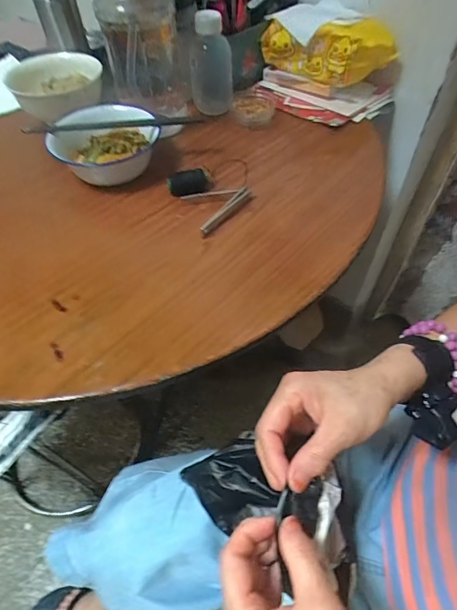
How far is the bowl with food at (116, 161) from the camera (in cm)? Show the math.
Edges: (44, 136), (159, 136)
True size ≈ 17.1 cm
Size in pixels = 159 − 44 = 115 px
Focal length ≈ 380 px
Distance = focal length × true size ÷ size in pixels = 380 × 17.1 ÷ 115 = 56.5 cm
